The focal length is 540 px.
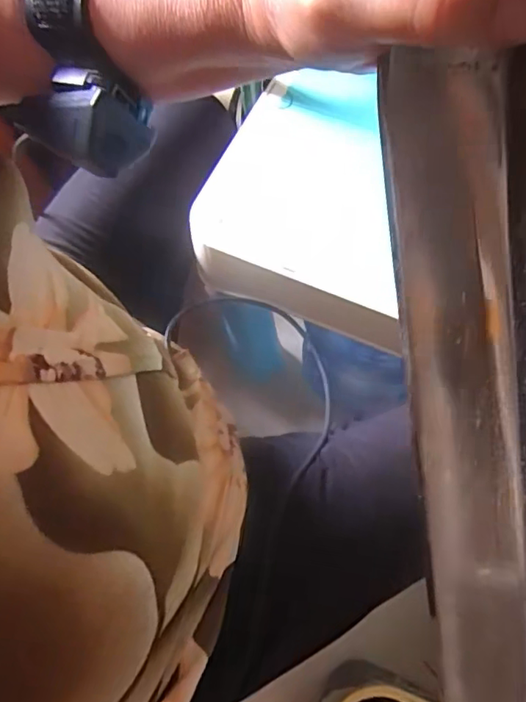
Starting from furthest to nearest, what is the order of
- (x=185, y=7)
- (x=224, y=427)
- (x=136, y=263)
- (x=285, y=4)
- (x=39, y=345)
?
(x=136, y=263)
(x=224, y=427)
(x=39, y=345)
(x=185, y=7)
(x=285, y=4)

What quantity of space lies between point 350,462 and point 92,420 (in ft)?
0.79

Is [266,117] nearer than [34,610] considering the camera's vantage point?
No

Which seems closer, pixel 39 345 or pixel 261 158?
pixel 39 345

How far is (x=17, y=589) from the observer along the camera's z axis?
0.20 metres

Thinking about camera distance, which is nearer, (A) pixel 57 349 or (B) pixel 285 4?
(B) pixel 285 4

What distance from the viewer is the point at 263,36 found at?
0.601 ft

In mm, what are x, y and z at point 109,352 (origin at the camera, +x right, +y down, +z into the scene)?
(-85, -1, 313)

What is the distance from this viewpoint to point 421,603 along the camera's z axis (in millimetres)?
755

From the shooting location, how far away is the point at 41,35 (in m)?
0.23

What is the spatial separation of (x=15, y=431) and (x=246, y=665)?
1.038 feet

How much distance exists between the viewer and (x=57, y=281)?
0.30 meters

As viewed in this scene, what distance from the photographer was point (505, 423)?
0.22 m

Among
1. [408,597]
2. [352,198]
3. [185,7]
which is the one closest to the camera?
[185,7]

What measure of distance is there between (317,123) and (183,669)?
0.50 metres

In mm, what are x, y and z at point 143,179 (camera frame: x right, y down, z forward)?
(-116, -170, 522)

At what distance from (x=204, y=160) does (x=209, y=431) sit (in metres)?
0.28

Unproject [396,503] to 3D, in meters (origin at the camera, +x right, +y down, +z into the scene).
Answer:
(0.104, 0.114, 0.431)

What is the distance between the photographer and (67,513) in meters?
0.22

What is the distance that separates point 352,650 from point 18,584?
2.266ft

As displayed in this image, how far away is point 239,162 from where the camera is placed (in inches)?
24.30

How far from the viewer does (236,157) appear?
24.19 inches

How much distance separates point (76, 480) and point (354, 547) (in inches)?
10.66
